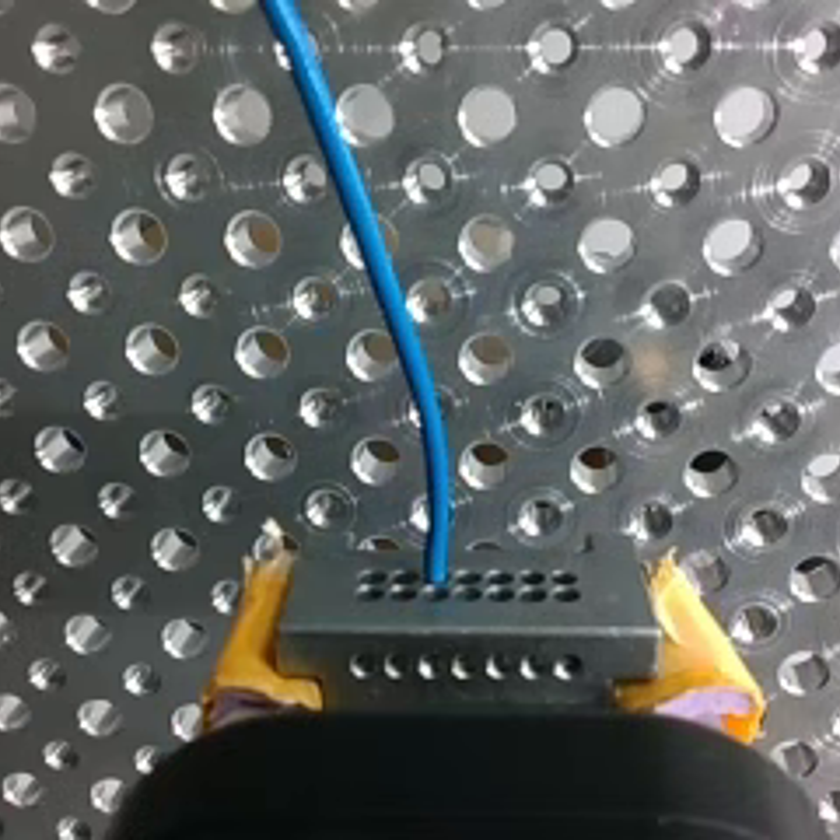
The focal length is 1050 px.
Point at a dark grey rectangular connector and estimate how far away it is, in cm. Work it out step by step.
Location: (537, 631)
Edge pixels: (281, 631), (659, 631)
Span in pixels = 659 − 281 = 378 px
Actual span ≈ 4.2 cm
Depth = focal length × actual span / span in pixels = 1050 × 4.2 / 378 = 11.7 cm
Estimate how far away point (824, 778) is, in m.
0.208
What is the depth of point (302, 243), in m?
0.180
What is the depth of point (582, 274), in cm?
17.6
